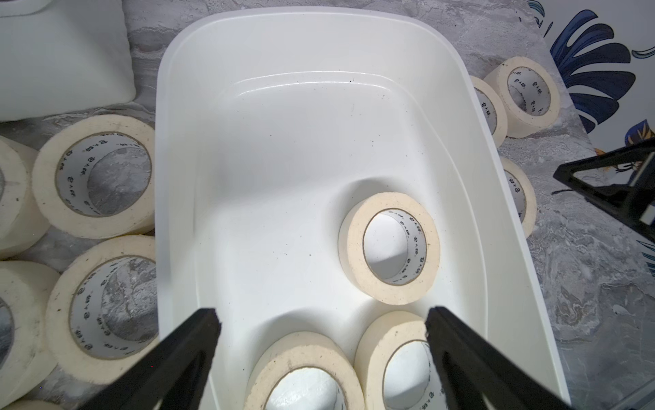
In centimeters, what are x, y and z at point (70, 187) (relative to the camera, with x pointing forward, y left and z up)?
(22.5, 24.8, 0.4)

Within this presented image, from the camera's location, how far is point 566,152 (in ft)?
1.27

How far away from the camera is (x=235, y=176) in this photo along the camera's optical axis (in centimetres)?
27.8

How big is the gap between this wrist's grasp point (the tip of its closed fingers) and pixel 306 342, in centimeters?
16.2

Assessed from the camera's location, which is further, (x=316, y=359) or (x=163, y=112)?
(x=316, y=359)

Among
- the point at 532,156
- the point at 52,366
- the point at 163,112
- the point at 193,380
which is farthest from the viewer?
the point at 532,156

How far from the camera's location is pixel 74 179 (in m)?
0.23

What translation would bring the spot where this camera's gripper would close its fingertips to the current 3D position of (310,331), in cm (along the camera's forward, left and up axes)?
(16.2, 1.4, -9.6)

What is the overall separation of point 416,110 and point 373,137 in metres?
0.08

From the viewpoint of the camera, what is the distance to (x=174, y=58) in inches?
8.00

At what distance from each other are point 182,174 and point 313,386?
24.6 cm

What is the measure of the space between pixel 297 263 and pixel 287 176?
0.331 feet

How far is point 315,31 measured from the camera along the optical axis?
10.31 inches

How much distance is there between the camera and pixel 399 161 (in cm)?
32.4

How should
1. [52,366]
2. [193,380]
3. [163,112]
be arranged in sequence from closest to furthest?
[193,380] → [163,112] → [52,366]

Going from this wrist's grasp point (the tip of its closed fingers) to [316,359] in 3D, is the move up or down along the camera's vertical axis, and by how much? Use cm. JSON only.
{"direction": "down", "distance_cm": 10.0}

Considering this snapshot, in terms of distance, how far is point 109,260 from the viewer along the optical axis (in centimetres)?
20.9

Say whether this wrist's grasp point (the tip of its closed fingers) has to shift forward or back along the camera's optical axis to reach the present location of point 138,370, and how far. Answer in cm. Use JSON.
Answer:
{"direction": "back", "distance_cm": 3.1}

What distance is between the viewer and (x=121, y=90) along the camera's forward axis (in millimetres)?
248

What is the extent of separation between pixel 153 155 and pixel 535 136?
1.816 ft

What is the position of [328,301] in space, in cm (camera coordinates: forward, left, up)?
(26.8, -0.7, -11.9)

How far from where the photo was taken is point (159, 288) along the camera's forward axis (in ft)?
0.54

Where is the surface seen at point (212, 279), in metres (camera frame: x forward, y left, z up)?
(0.249, 0.119, -0.089)

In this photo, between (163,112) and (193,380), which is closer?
(193,380)

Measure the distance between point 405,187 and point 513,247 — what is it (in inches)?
5.13

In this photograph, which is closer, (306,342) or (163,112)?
(163,112)

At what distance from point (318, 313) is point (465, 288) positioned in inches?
7.33
